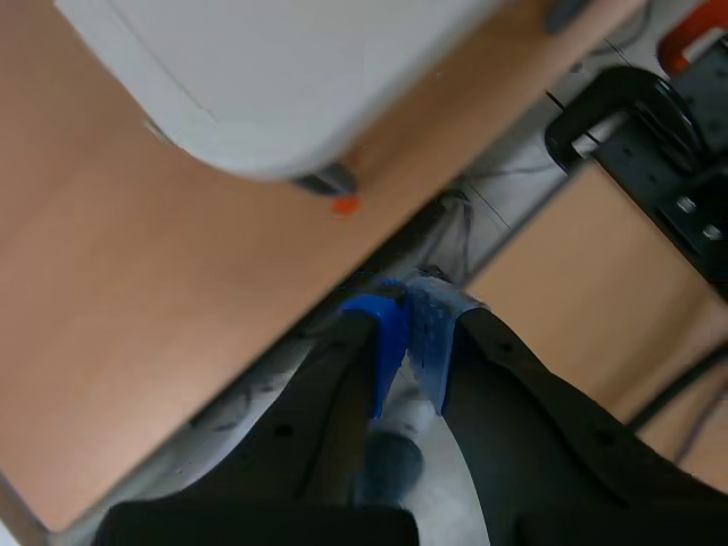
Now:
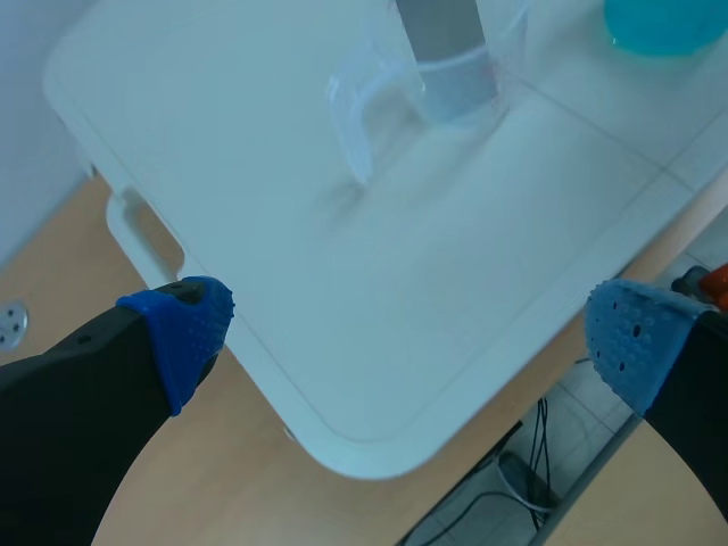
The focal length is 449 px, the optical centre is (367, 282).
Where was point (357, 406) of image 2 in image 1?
[233, 77]
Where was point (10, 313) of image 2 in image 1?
out of view
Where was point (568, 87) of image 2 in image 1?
out of view
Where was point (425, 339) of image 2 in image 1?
out of view
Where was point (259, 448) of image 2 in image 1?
[150, 218]
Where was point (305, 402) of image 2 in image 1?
[161, 73]
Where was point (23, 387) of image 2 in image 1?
on the gripper
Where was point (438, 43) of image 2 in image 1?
out of view
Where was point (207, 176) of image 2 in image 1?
out of view
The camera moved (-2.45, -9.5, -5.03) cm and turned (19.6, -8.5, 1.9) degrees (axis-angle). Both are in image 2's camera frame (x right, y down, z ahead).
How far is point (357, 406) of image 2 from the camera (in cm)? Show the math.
Match in image 1: (233, 77)
Lens distortion: small
Without the rotation = (233, 77) rotated by (-19.6, 8.5, -1.9) degrees = (308, 250)
Disparity in y = 250 - 406 = -156 px
Pixels from centre = 250 - 282 = -32 px
Depth = (focal length * move down - pixels from centre * move ahead) / disparity = (449 * (-9.5) - (-32) * (-5.03)) / (-156) = (-4265.5 - 160.96) / (-156) = -4426.46 / (-156) = 28.4 cm
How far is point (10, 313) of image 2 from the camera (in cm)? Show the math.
Match in image 1: out of view, so can't triangulate
Depth by eye: about 70.6 cm
